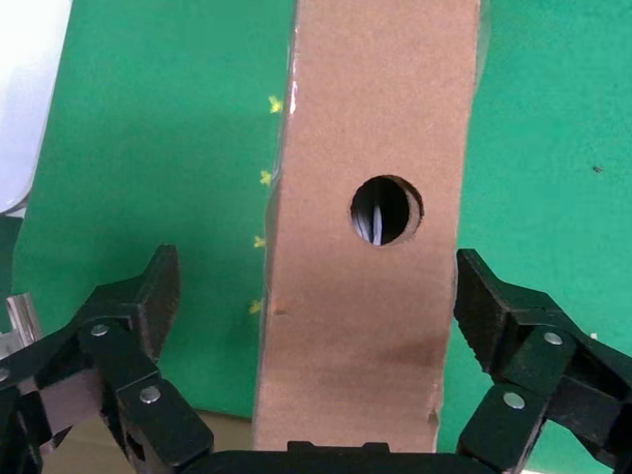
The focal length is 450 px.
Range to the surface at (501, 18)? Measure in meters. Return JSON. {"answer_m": 0.380}
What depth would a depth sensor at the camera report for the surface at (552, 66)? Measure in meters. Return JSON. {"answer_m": 0.381}
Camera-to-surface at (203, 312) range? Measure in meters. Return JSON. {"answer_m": 0.360}
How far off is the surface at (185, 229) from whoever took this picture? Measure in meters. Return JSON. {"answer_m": 0.365}
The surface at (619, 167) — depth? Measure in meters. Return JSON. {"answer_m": 0.381}
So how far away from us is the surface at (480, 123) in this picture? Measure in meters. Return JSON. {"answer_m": 0.378}
